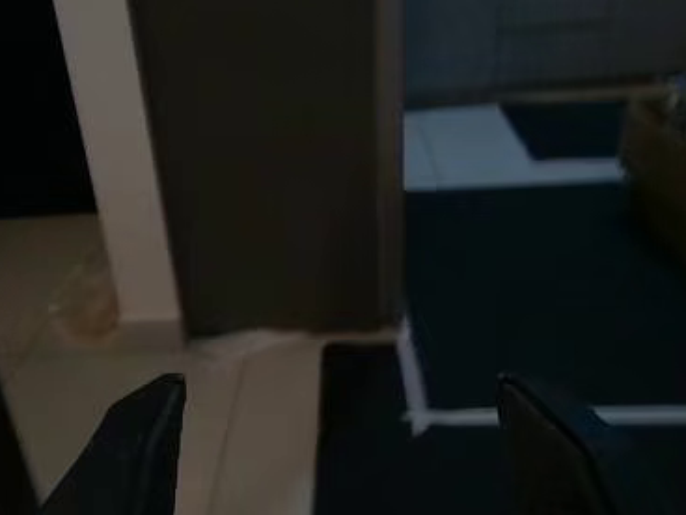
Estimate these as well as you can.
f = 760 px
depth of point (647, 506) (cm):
7.9
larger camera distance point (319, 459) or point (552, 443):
point (319, 459)
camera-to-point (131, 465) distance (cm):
8.2
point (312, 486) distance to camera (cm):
121.1
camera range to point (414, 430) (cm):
133.2
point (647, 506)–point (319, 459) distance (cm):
123.0
